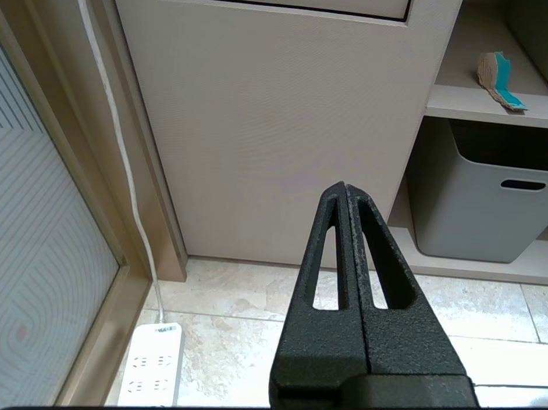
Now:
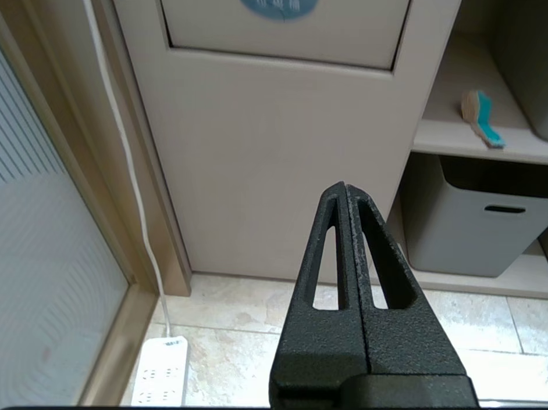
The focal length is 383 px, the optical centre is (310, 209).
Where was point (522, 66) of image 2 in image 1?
[543, 29]
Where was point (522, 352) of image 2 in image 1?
[538, 341]
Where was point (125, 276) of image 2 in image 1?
[115, 257]
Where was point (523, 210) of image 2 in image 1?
[542, 186]
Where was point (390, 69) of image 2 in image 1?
[404, 20]
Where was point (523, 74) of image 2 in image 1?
[545, 37]
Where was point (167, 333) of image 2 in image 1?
[160, 319]
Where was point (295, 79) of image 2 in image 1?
[298, 29]
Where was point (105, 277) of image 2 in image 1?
[91, 256]
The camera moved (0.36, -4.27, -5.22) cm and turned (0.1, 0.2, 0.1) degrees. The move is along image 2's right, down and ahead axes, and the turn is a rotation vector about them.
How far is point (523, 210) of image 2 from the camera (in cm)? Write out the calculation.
In image 1: (542, 186)
Lens distortion: small
Without the rotation = (542, 186) rotated by (-0.1, -0.2, -0.1) degrees = (540, 186)
Parallax in y = 186 − 210 = -24 px
Pixels from centre = 186 − 209 = -23 px
Depth = (focal length × move down − pixels from centre × move ahead) / parallax = (383 × (-4.27) − (-23) × (-5.22)) / (-24) = (-1635.41 − 120.06) / (-24) = -1755.47 / (-24) = 73.1 cm
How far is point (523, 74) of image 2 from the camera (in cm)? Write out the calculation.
In image 1: (545, 37)
Lens distortion: small
Without the rotation = (545, 37) rotated by (-0.1, -0.2, -0.1) degrees = (543, 38)
Parallax in y = 38 − 74 = -36 px
Pixels from centre = 38 − 209 = -171 px
Depth = (focal length × move down − pixels from centre × move ahead) / parallax = (383 × (-4.27) − (-171) × (-5.22)) / (-36) = (-1635.41 − 892.62) / (-36) = -2528.03 / (-36) = 70.2 cm
